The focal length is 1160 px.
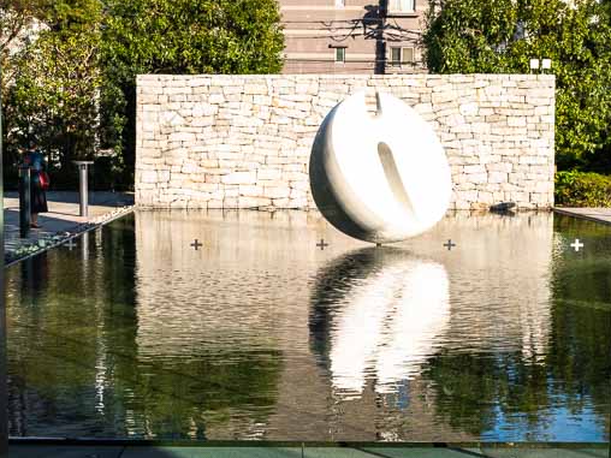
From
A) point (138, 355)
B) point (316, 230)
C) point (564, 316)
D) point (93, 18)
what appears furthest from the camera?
point (93, 18)

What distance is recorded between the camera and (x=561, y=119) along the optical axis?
2956cm

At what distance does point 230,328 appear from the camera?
32.7 ft

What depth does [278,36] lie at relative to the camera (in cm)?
3528

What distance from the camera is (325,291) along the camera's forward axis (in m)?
12.4

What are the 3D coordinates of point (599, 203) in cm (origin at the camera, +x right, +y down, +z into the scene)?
(716, -62, 2802)

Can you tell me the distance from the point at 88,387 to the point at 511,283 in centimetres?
693

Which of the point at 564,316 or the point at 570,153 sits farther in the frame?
the point at 570,153

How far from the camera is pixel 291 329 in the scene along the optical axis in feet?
32.6

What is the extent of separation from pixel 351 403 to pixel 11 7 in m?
30.7

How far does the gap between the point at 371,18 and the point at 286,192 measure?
951 inches

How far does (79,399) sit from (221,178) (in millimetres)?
20624

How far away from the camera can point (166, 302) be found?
11576 mm

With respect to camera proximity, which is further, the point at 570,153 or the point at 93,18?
the point at 93,18

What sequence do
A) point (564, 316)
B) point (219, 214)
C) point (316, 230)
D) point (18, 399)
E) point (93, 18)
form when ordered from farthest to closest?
point (93, 18), point (219, 214), point (316, 230), point (564, 316), point (18, 399)

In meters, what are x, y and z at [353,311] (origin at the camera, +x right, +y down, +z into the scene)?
(0.45, 0.79, 10.93)

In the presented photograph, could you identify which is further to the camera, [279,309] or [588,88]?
[588,88]

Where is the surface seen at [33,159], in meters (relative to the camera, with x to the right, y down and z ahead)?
(-4.69, -1.20, 20.05)

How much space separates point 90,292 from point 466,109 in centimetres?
1709

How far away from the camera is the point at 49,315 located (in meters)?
10.6

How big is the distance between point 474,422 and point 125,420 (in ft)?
6.73

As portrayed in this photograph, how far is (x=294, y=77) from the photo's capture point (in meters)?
27.4

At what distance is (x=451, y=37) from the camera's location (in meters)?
31.5
